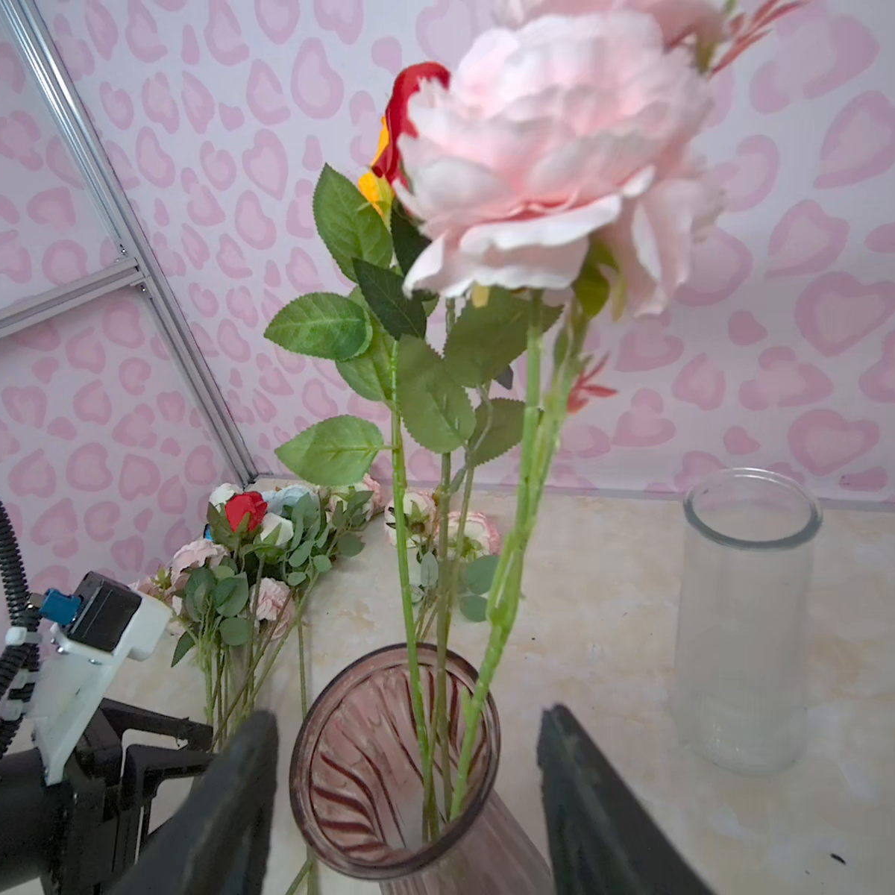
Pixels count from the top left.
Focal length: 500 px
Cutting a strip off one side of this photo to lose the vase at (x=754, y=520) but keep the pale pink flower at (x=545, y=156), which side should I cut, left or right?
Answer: right
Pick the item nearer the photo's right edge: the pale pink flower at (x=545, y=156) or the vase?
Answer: the vase
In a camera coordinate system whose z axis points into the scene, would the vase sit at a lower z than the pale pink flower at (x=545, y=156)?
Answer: no
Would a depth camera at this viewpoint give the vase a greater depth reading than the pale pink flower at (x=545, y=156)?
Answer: yes
